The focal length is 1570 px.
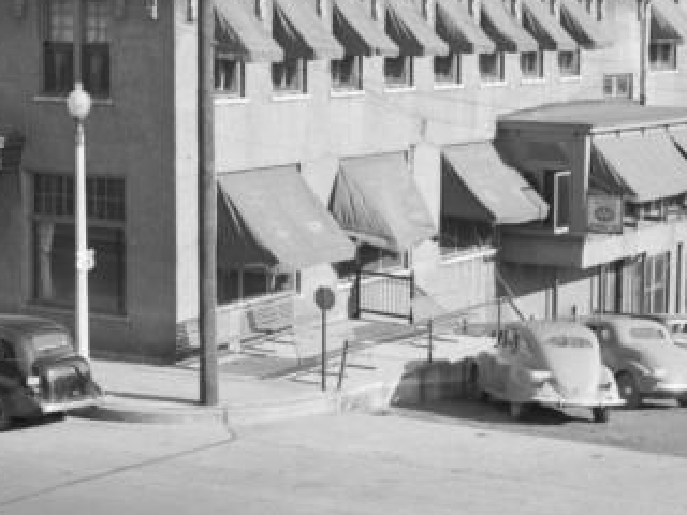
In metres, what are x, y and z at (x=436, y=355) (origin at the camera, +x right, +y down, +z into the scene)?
(1.66, 1.74, 27.99)

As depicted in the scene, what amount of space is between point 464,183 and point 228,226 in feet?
26.8

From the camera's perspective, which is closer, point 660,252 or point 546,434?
point 546,434

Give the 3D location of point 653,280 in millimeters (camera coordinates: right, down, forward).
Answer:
(8309, 600, 42203)

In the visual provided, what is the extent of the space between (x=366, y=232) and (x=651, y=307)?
50.9 ft

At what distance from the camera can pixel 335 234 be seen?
2797 cm

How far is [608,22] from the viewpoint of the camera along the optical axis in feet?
131

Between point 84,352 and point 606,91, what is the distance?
67.2ft

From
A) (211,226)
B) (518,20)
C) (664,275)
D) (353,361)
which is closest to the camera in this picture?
(211,226)

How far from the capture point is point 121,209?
26.6m

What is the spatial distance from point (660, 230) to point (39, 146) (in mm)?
17418

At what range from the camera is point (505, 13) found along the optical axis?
34.4 meters

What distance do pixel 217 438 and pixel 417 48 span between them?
1134 centimetres

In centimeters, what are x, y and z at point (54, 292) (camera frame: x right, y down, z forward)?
(-512, 63, 2772)

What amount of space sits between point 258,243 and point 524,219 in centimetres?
963

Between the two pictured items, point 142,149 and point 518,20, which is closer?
point 142,149

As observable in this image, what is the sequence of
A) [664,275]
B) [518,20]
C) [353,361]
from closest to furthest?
1. [353,361]
2. [518,20]
3. [664,275]

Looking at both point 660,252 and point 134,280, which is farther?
point 660,252

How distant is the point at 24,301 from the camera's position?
27.8 meters

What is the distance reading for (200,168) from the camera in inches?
886

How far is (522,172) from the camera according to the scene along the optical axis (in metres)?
35.4

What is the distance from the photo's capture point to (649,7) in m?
42.0

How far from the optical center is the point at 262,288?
28.4 meters
